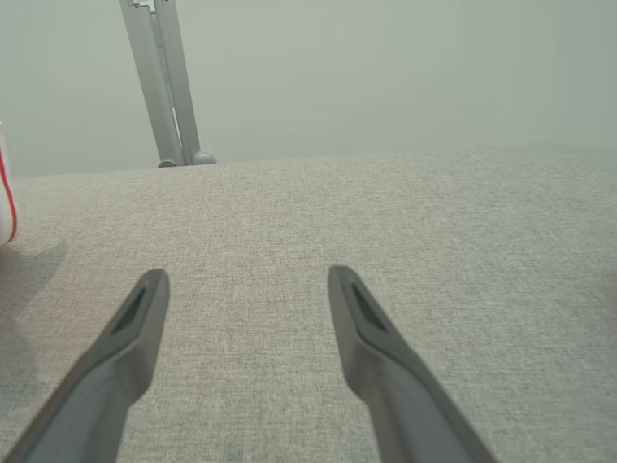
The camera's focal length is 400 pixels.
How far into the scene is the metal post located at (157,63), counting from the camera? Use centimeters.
57.9 centimeters
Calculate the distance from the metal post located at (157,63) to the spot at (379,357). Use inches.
24.3 inches
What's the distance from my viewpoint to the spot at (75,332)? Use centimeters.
18.4 centimeters
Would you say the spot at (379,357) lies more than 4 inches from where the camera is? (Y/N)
N
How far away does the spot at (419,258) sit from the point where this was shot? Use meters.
0.241 meters
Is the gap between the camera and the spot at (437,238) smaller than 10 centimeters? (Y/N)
N
